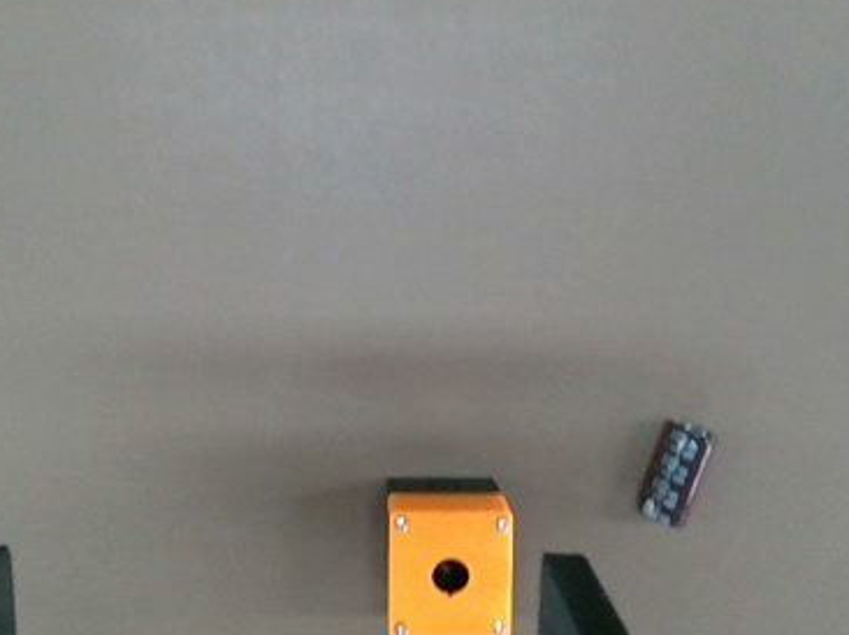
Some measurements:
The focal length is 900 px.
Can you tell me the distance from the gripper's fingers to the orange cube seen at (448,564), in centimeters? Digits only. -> 40.9
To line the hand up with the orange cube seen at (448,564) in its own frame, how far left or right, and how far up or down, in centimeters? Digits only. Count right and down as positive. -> 7.8, 17.5
